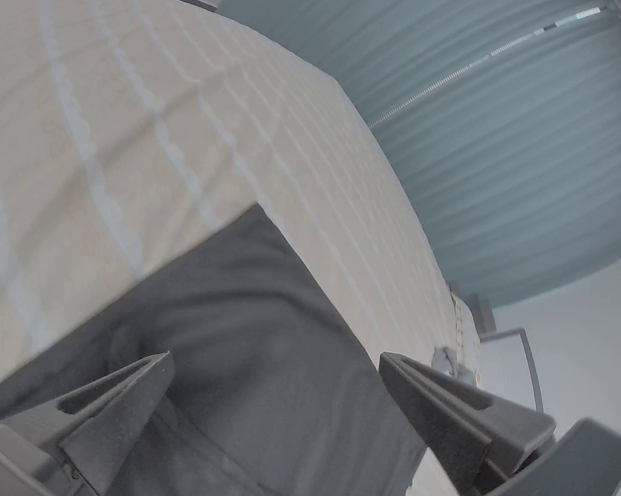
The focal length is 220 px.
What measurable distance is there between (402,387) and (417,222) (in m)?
1.257

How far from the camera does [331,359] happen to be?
0.244 meters

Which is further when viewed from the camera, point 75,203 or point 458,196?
point 458,196

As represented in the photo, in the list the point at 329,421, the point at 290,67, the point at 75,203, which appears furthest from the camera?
the point at 290,67

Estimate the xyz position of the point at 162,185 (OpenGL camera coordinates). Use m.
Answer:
(-0.119, 0.052, -0.155)

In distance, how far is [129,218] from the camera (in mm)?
127

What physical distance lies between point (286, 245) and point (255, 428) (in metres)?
0.178

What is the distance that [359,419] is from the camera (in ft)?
0.828

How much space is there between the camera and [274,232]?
234mm

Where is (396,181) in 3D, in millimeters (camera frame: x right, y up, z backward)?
(438, 331, -1097)

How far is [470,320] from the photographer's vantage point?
1195 millimetres

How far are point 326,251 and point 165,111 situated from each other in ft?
0.860

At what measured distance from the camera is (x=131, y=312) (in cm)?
10.9

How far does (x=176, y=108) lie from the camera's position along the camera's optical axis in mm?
187

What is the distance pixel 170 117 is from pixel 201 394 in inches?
9.83

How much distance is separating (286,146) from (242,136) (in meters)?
0.092

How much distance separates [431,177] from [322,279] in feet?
4.578

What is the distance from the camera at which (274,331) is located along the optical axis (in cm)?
19.3

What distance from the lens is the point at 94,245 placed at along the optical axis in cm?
10.3

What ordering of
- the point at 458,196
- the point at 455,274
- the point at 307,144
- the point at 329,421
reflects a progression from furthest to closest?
the point at 455,274 > the point at 458,196 > the point at 307,144 > the point at 329,421

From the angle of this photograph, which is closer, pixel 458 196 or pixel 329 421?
pixel 329 421

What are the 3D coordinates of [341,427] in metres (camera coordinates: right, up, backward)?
(0.044, -0.208, -0.221)
